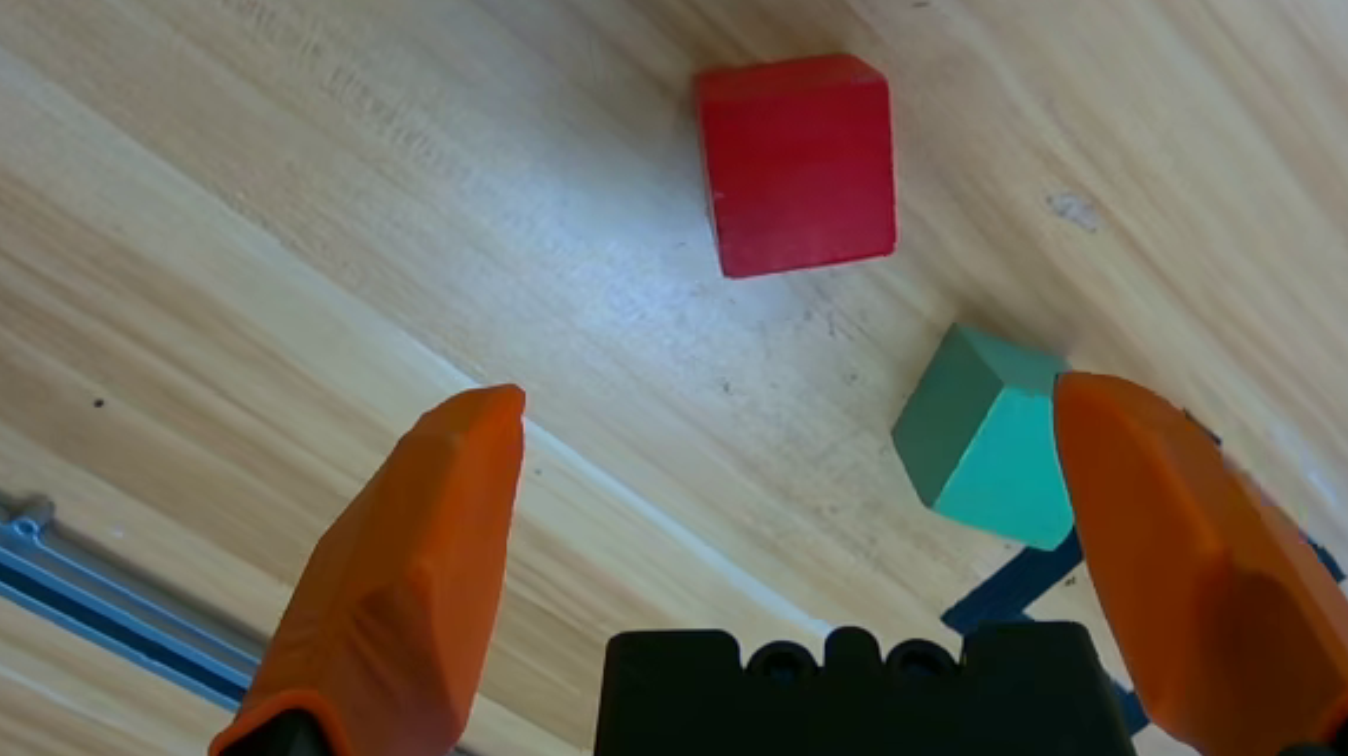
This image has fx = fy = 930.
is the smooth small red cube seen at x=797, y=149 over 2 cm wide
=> Yes.
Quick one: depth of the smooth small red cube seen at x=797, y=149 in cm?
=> 19.5 cm.
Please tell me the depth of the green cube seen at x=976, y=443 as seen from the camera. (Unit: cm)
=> 23.2 cm.
